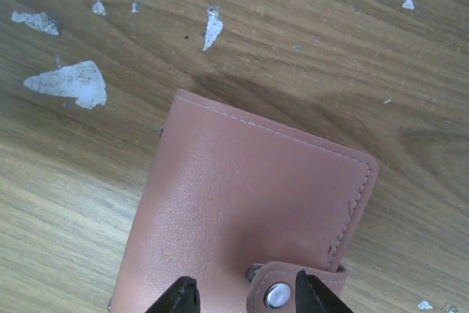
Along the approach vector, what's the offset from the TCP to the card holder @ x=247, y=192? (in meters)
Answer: The approach depth from the fingertips to the card holder is about 0.025 m.
